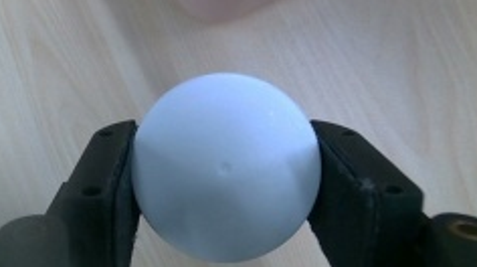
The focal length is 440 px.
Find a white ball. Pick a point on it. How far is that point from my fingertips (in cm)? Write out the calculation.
Where the fingertips would meet: at (218, 154), depth ≈ 11.2 cm
White ball: at (227, 154), depth ≈ 8.8 cm
Forward = object depth - fingertip depth = 8.8 - 11.2 = -2.4 cm
Right of the fingertips ≈ 0.0 cm
Down from the fingertips ≈ -0.1 cm
Distance = √(forward² + right² + down²) = √((-2.4)² + 0.0² + (-0.1)²) = 2.4 cm
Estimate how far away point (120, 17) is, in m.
0.242
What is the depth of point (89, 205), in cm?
7.3
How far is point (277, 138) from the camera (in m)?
0.090
